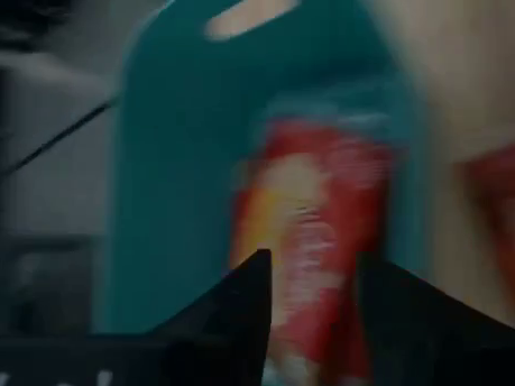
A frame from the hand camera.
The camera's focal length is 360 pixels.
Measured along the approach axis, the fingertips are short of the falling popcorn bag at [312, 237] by 8.4 centimeters.
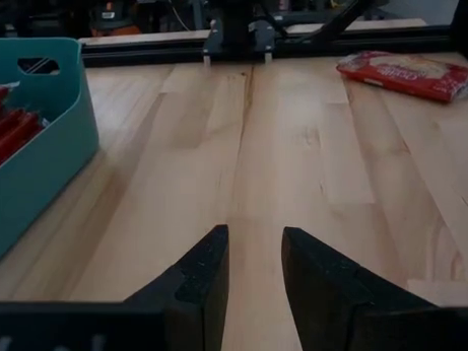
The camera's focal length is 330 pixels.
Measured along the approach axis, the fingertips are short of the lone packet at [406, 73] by 38.1 centimeters.
